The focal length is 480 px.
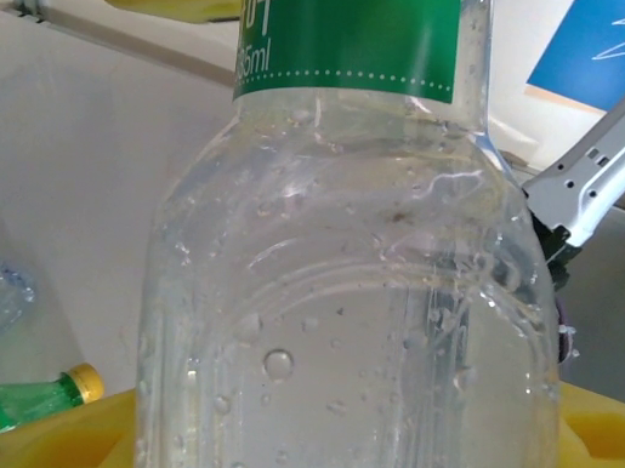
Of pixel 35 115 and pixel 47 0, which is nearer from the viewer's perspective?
pixel 35 115

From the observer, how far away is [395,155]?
0.062 meters

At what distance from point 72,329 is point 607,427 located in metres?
0.427

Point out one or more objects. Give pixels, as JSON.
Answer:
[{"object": "clear bottle", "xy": [346, 292]}]

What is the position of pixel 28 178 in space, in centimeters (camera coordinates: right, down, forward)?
(-30.2, -5.9, 51.2)

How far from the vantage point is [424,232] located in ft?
0.192

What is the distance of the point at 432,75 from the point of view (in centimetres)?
6.3

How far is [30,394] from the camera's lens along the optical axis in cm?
33.0

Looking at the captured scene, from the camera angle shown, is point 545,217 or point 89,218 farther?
point 89,218

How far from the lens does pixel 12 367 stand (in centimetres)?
38.2

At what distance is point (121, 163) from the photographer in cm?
55.6

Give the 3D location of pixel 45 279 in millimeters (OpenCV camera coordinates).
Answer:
(-241, 41, 439)

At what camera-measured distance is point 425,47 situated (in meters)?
0.063

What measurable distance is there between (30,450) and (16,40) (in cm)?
78.1

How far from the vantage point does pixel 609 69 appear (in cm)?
58.5

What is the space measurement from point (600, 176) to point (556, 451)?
37.9 centimetres

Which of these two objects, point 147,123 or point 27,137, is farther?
point 147,123

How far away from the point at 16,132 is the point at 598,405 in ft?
2.084
